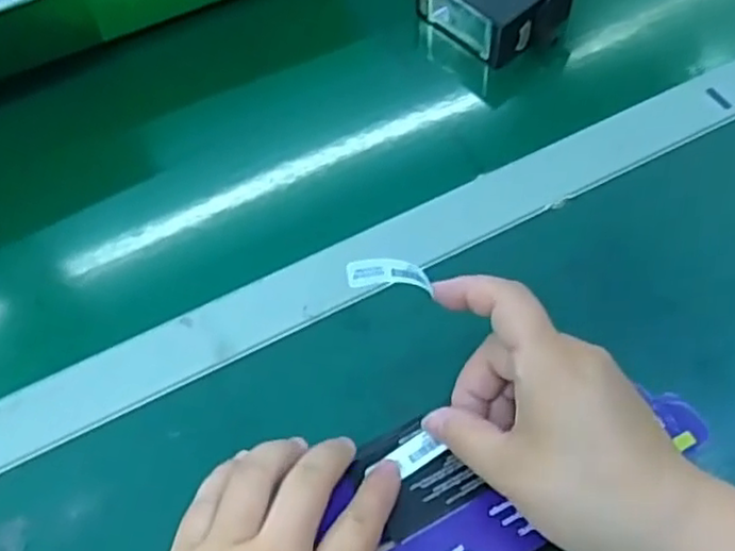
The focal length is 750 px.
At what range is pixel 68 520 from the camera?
0.391 m

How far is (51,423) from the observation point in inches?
16.19

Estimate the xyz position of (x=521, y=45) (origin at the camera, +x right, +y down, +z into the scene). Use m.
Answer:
(0.110, -0.164, 0.529)

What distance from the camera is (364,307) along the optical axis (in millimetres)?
433

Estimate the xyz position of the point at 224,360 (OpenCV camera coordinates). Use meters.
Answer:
(-0.080, 0.048, 0.426)

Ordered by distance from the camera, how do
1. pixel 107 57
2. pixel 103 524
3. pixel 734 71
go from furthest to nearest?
pixel 107 57, pixel 734 71, pixel 103 524

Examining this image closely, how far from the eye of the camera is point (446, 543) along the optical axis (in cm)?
33.2

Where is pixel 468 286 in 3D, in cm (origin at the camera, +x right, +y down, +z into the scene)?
(4.4, 0.5, 32.5)

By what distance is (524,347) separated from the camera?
0.304m

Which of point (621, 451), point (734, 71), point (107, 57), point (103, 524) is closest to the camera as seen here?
point (621, 451)

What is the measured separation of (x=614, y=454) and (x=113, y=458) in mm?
260

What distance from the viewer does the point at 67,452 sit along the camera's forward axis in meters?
0.403

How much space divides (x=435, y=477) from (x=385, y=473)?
0.079 feet

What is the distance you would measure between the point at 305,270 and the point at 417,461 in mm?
147

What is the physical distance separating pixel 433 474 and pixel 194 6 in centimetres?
39.7

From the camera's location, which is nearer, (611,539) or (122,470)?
(611,539)

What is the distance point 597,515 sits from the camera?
287mm

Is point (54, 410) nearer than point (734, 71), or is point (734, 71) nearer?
point (54, 410)

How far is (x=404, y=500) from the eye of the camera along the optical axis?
1.125ft

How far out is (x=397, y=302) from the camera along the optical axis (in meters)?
0.430

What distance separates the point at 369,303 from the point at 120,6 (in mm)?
291

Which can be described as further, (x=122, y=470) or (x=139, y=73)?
(x=139, y=73)

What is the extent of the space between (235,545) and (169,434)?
0.421 feet
